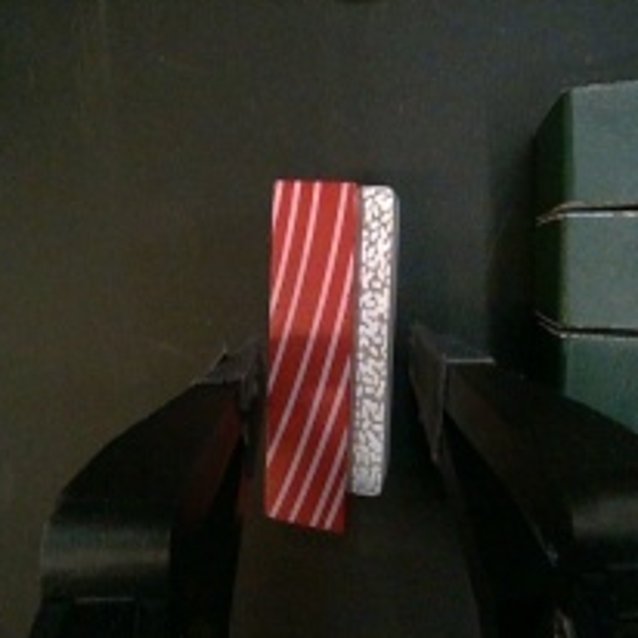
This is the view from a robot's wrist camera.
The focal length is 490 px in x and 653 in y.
Looking through the camera, the surface at column 144, row 459 is about 8 centimetres away.
The distance from the camera to the surface at column 466, row 469 is 12 centimetres.
Along the camera's viewing axis, the surface at column 593, row 577 is 7 centimetres out.
